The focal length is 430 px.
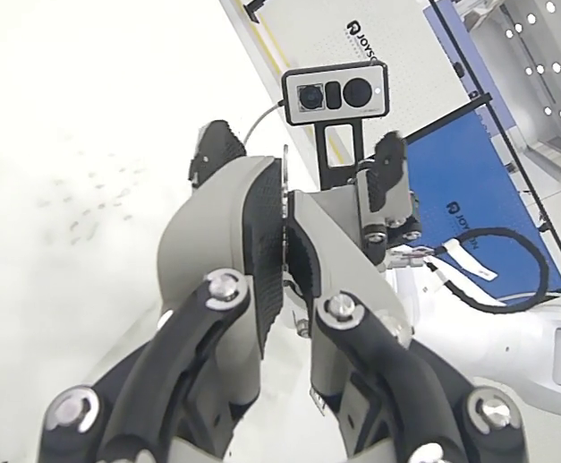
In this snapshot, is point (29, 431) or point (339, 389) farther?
point (29, 431)

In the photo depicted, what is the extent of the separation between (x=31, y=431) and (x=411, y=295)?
0.793ft

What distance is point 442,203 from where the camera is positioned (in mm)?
2962

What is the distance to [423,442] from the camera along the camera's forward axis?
6.7 centimetres

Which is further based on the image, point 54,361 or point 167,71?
point 167,71

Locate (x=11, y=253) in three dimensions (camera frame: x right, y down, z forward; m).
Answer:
(-0.148, 0.012, 0.236)

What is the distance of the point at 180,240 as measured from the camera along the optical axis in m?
0.102

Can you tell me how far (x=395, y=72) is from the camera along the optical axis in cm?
273.3

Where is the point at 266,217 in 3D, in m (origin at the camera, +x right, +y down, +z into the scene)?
(-0.004, -0.004, 0.117)

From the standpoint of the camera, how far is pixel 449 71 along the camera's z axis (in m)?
2.634

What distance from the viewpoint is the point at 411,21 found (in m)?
2.599

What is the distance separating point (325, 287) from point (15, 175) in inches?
9.15

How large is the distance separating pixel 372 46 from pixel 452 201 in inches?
46.97

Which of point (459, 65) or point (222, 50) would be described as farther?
point (459, 65)

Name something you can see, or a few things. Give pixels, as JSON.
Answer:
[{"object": "key", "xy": [285, 176]}]

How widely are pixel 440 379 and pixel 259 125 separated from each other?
1.852 feet

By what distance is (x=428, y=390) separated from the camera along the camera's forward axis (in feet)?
0.245

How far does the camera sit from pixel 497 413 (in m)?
0.074
